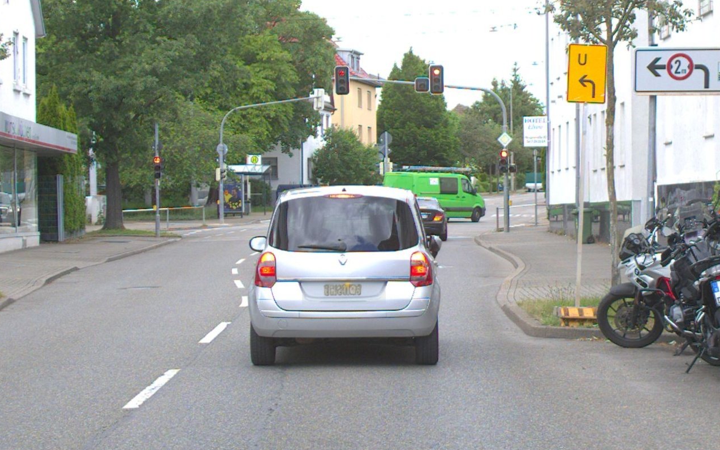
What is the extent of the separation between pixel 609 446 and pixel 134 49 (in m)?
61.8

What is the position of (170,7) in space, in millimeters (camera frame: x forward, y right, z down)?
(74351, -7277, -8295)

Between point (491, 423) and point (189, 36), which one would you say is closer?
point (491, 423)

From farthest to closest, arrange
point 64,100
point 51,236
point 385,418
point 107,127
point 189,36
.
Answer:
point 189,36 → point 107,127 → point 64,100 → point 51,236 → point 385,418

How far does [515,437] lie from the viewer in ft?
40.0

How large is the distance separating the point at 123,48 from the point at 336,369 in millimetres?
56567

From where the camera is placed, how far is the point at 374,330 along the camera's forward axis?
16004 millimetres

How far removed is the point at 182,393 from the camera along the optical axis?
14.7 meters

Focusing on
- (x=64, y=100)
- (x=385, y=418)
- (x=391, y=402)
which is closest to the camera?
(x=385, y=418)

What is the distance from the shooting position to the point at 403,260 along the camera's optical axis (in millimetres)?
16236

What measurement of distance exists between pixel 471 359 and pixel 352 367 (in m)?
1.49

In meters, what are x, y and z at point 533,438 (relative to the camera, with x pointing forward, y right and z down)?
(12.19, 1.09, 1.34)

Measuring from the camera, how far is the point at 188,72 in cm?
7181

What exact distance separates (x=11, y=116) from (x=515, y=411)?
35.6m

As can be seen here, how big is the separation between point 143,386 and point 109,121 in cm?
5845

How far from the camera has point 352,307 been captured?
16.0 meters

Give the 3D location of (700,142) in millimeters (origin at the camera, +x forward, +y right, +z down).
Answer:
(37345, 6565, -1593)

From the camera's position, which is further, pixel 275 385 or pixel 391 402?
pixel 275 385

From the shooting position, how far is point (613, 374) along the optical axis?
648 inches

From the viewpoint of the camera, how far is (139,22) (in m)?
76.0

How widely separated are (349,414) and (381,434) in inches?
44.5

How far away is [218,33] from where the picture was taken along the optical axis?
73884 millimetres

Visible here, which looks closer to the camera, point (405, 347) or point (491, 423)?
point (491, 423)
